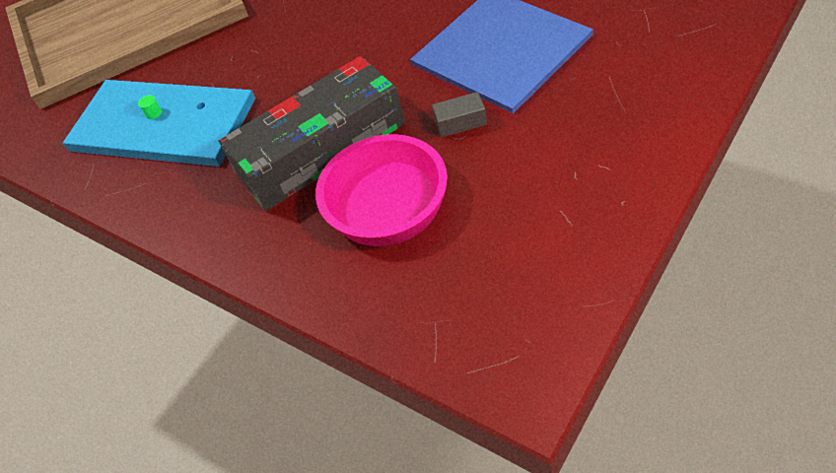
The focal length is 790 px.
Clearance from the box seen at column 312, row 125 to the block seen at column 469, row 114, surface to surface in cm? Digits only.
1.9

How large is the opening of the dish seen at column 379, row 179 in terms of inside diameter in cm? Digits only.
7.0

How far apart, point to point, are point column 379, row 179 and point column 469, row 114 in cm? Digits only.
7.0

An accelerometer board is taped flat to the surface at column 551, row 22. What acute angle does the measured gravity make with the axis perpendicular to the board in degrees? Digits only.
0

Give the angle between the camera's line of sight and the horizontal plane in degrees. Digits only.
52

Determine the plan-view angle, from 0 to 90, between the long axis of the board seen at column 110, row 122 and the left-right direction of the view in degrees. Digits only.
15

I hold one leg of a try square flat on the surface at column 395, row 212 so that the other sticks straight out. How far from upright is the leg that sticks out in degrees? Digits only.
0

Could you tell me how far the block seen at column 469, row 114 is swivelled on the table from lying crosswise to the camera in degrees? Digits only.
13

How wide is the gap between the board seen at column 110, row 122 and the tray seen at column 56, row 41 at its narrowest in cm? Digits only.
1.2

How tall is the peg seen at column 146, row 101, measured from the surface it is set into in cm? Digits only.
1.2

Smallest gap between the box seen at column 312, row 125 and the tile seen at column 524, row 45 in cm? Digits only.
3.6

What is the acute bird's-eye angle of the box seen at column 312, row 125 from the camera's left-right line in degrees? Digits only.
35

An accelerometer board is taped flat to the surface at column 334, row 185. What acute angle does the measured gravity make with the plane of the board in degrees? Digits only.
20

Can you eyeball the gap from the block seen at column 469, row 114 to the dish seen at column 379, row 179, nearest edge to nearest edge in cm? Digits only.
2.0

